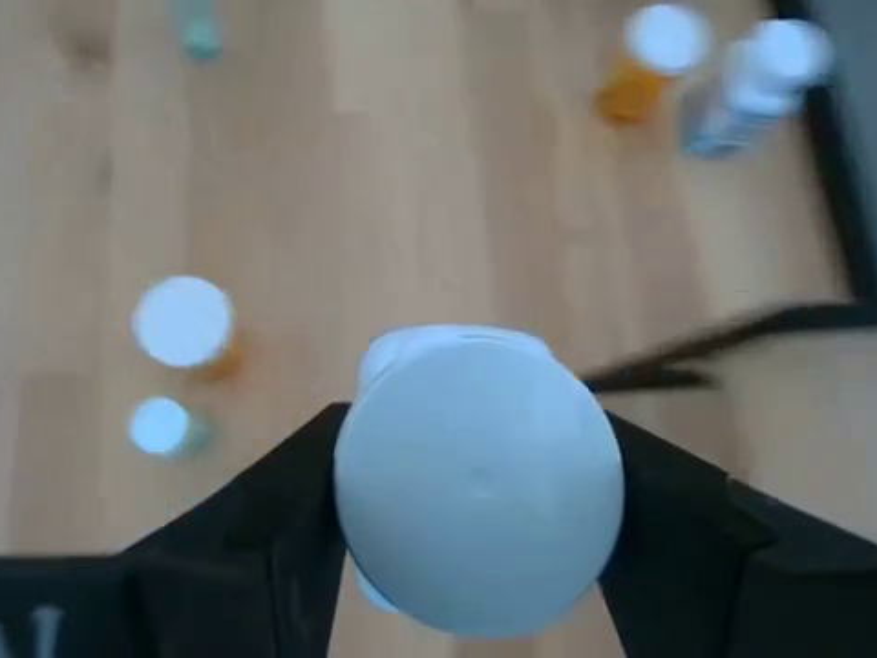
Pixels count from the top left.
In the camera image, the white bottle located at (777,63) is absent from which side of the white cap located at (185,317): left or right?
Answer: left
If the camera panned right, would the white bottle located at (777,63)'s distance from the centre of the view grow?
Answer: no
